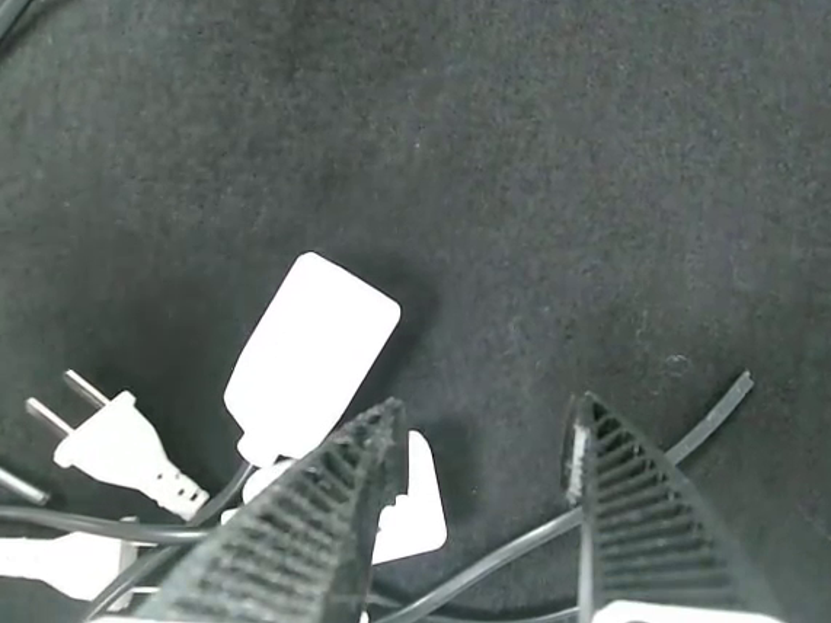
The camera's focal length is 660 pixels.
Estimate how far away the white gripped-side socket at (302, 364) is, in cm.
17.7
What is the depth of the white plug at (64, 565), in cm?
16.8
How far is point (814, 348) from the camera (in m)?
0.19
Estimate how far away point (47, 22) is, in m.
0.20
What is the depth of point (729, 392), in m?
0.19
